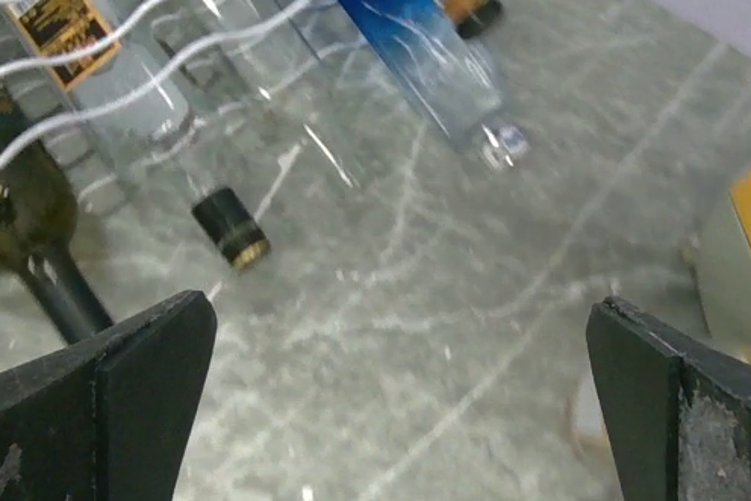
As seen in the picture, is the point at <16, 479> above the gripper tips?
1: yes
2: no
2

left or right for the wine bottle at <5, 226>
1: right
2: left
2

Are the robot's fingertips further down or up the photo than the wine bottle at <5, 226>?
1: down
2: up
1

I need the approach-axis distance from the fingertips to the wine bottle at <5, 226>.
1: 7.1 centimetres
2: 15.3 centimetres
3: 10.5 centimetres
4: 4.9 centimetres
2

